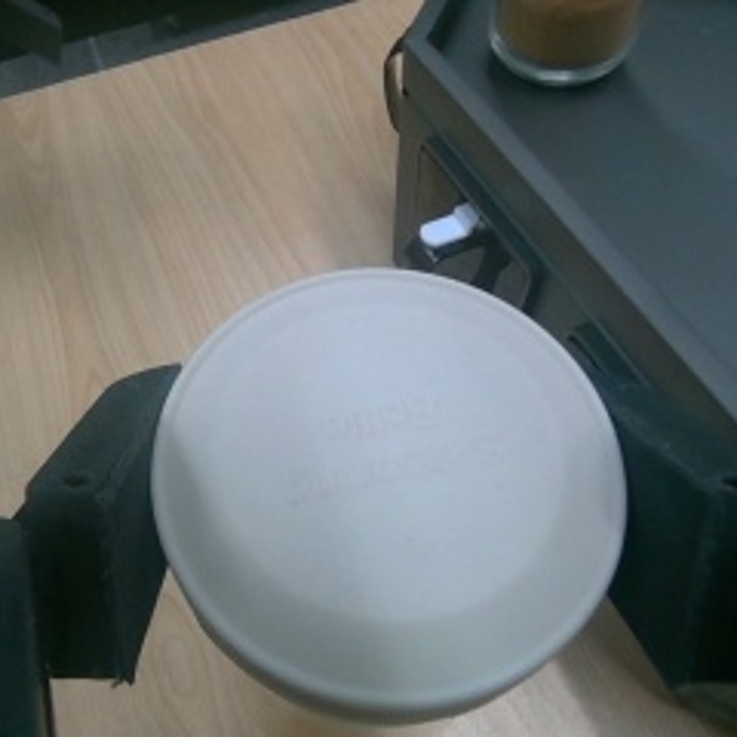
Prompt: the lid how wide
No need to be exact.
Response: 60 millimeters.

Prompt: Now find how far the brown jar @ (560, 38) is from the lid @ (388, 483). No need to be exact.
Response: 283 millimeters.

